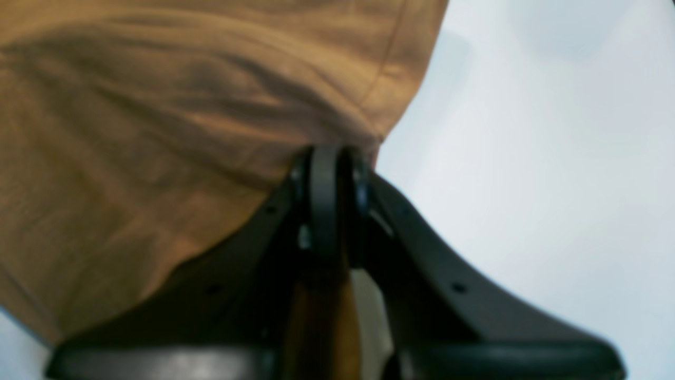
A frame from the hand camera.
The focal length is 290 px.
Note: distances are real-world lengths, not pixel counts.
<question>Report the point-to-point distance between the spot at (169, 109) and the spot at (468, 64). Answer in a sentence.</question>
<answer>A straight line from the spot at (169, 109) to the spot at (468, 64) would be 13.0 centimetres long.</answer>
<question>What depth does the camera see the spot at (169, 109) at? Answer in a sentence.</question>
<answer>The distance from the camera to the spot at (169, 109) is 10.6 centimetres.</answer>
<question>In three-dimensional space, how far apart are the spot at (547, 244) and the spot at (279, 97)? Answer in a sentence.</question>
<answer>The spot at (547, 244) and the spot at (279, 97) are 12.5 centimetres apart.</answer>
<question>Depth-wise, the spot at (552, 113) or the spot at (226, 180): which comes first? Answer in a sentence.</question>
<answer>Of the two, the spot at (552, 113) and the spot at (226, 180), the one nearest the camera is the spot at (226, 180).</answer>
